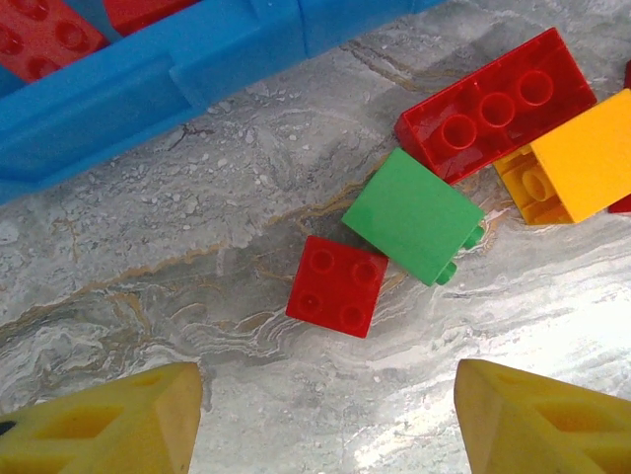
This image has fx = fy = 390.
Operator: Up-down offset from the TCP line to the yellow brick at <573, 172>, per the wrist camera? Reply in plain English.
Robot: 36 mm up relative to the gripper axis.
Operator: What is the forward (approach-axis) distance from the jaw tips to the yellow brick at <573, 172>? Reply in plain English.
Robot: 58 mm forward.
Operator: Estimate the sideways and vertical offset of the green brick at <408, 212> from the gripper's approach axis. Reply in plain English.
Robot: It's 28 mm right and 23 mm up in the gripper's frame.
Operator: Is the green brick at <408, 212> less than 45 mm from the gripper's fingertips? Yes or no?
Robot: No
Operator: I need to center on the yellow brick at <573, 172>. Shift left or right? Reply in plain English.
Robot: Looks like right.
